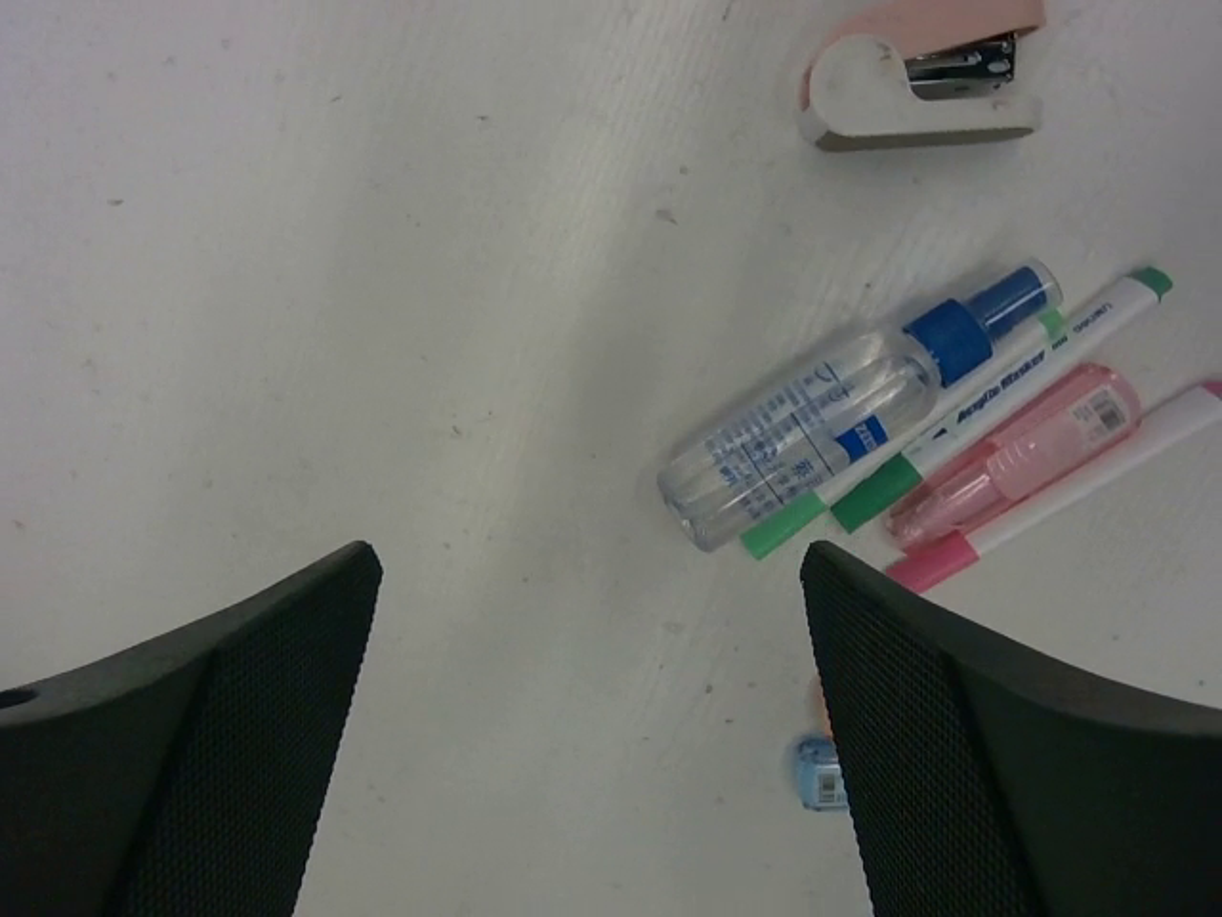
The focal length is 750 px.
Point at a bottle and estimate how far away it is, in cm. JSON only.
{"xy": [867, 386], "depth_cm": 22.1}
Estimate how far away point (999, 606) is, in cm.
26.2
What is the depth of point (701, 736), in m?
0.286
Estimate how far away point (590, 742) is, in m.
0.290
